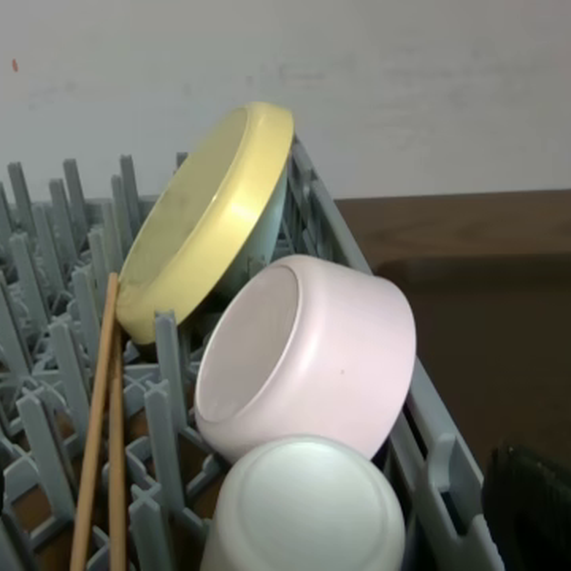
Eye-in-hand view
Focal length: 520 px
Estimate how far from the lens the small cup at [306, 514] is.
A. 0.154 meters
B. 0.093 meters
A.
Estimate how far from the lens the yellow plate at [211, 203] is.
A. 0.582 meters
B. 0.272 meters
B.
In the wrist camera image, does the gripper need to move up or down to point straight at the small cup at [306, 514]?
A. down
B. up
A.
